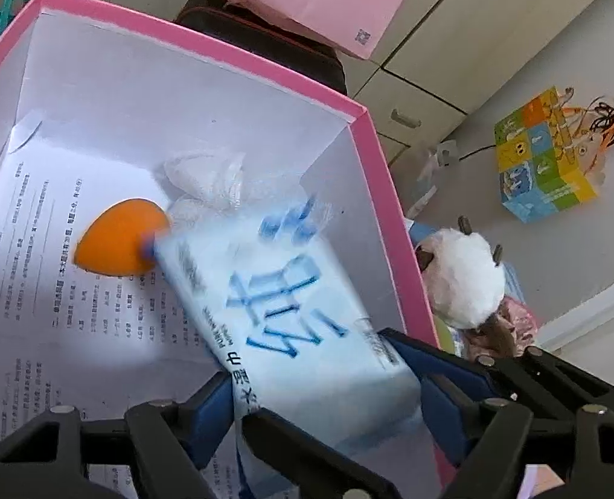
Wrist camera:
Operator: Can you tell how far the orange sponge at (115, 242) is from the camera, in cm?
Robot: About 21.8 cm.
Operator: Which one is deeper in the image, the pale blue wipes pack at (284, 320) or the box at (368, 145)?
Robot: That would be the box.
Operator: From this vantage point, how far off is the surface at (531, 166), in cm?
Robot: The depth is 88.1 cm.
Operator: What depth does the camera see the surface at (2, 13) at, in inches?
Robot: I'd estimate 21.8 in.
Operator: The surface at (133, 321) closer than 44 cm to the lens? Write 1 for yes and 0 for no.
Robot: 1
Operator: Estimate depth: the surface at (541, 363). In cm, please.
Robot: Its depth is about 16.5 cm.
